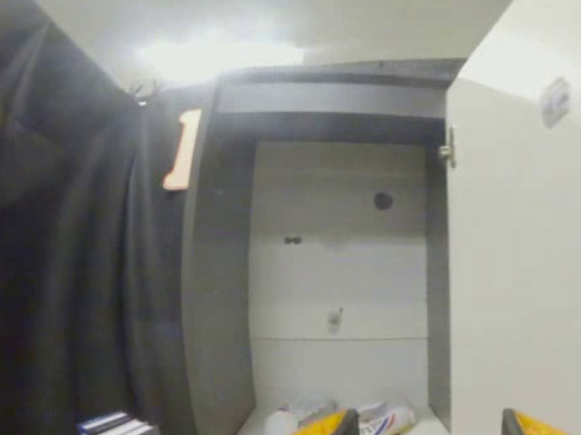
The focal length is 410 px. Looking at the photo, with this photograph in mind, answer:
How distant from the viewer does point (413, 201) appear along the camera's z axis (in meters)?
1.018

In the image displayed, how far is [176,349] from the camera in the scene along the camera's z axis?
1.245 metres

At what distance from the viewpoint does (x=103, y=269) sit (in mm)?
1196

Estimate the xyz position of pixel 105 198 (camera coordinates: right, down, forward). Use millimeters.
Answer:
(-632, -84, 1259)

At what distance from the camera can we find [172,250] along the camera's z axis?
135.8 cm

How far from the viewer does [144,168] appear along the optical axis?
4.491 ft

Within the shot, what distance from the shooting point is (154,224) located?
54.03 inches

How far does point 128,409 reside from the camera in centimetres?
107.1

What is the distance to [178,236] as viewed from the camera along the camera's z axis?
53.73 inches

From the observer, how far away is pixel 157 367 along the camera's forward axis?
1.201 meters

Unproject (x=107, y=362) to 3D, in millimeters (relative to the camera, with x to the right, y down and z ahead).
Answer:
(-613, 466, 1108)

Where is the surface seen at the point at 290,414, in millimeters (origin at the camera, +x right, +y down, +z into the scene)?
(-23, 338, 562)
